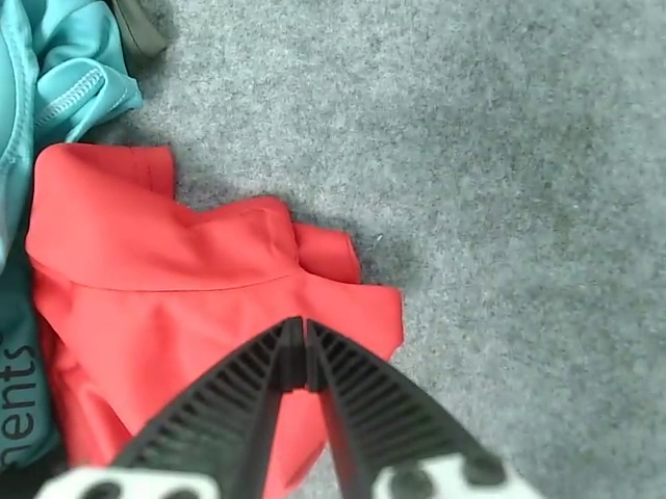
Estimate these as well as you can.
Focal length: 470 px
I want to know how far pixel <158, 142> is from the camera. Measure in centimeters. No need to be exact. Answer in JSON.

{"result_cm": 20}

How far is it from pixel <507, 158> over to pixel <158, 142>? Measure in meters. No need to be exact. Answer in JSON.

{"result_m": 0.15}

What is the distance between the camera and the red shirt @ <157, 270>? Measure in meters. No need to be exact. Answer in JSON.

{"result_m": 0.17}

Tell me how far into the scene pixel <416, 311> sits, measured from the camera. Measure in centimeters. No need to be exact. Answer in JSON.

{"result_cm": 23}

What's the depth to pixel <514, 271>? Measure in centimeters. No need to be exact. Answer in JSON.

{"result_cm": 22}

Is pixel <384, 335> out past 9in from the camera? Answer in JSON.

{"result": false}

